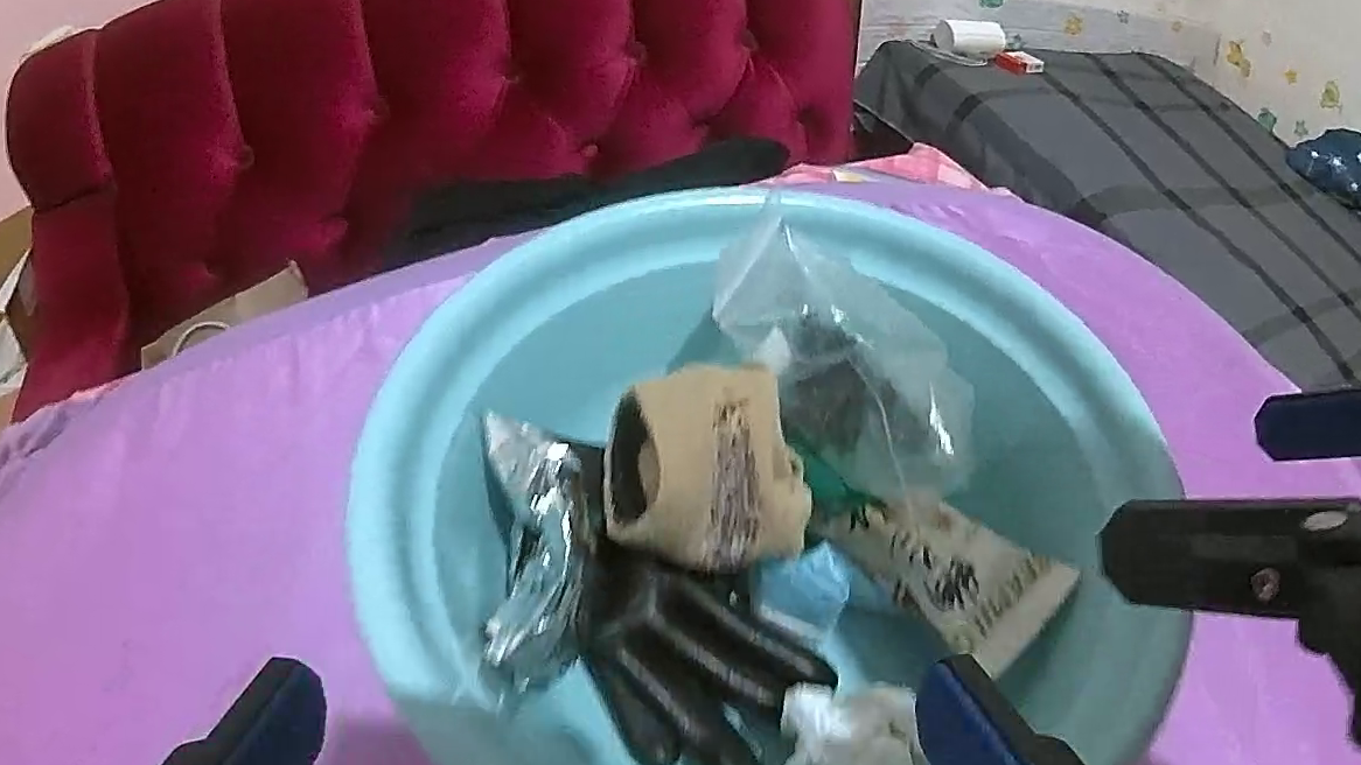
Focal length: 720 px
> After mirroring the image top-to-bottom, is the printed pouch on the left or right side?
Right
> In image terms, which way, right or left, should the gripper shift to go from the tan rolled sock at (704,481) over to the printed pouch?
Right
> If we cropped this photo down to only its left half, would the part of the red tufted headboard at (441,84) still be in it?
Yes
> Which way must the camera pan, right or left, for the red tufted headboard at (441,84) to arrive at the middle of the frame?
Left
